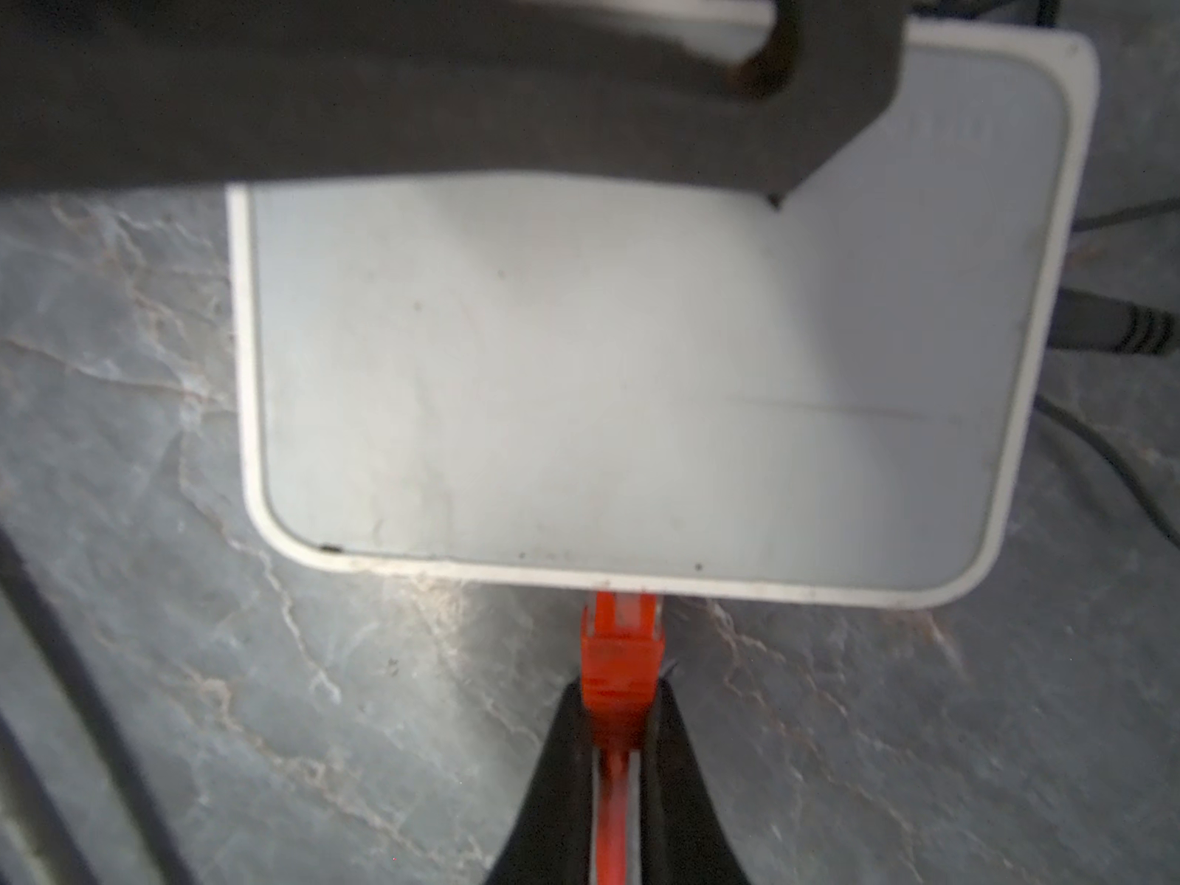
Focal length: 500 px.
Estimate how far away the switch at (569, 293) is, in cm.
6.5
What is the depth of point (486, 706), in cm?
9.7
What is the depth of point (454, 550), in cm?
6.9
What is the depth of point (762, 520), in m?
0.07
